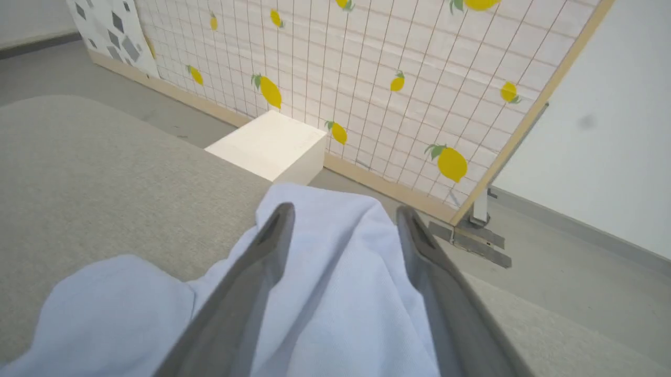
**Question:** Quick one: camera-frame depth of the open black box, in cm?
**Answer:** I'd need a view that shows the open black box, and this one doesn't.

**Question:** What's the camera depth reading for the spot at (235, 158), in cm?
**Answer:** 68.5 centimetres.

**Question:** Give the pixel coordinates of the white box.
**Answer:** (267, 144)

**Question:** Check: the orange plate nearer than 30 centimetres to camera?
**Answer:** I can't find the orange plate in this picture.

